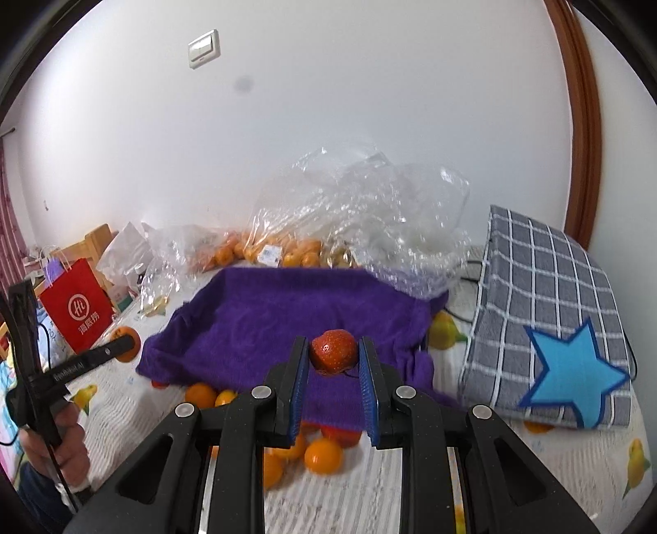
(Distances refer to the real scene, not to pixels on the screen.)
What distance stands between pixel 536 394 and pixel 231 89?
71.1 centimetres

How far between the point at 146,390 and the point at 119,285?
560 millimetres

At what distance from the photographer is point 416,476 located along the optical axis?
43mm

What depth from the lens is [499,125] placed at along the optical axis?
336 millimetres

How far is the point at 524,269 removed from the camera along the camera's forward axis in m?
0.275

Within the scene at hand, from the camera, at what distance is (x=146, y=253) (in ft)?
1.843

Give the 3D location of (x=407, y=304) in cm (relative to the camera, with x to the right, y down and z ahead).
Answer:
(9.4, 3.2, 30.7)

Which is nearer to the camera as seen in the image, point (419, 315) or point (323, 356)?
point (323, 356)

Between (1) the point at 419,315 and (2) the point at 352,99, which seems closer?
(1) the point at 419,315

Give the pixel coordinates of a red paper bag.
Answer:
(78, 308)

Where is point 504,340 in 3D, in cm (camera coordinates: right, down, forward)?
(19.2, 6.9, 23.1)

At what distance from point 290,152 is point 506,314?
18.73 inches

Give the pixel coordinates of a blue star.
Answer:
[576, 375]

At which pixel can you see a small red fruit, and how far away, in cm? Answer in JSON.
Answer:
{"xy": [332, 349], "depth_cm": 11.3}

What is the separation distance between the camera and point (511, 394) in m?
0.173

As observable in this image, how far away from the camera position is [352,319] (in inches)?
12.69

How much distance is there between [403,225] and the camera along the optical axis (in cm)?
35.3

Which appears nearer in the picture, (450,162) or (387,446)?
(387,446)

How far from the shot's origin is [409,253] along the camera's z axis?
34.8 centimetres

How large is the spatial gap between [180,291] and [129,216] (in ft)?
1.822
